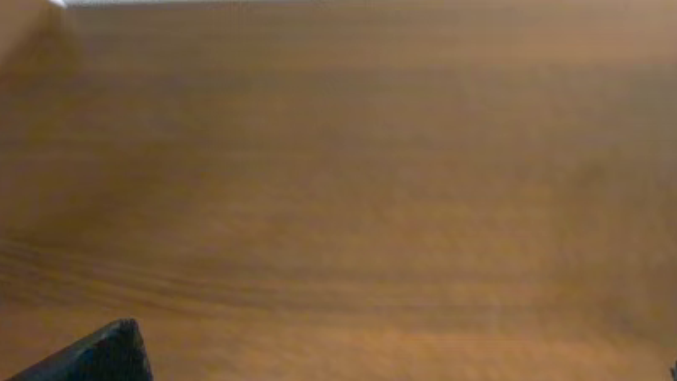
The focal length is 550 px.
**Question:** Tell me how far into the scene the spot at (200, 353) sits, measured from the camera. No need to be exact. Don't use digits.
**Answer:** thirty-eight centimetres

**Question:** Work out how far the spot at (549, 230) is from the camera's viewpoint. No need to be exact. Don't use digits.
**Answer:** thirty-eight centimetres

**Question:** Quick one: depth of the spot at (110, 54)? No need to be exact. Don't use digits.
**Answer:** sixty-six centimetres

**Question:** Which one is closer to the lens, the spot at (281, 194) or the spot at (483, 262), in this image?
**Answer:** the spot at (483, 262)

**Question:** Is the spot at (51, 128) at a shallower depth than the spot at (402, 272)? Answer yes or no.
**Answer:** no

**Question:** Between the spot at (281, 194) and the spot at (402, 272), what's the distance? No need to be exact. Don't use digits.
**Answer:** thirteen centimetres

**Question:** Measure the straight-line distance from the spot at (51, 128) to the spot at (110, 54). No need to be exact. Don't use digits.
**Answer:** twelve centimetres

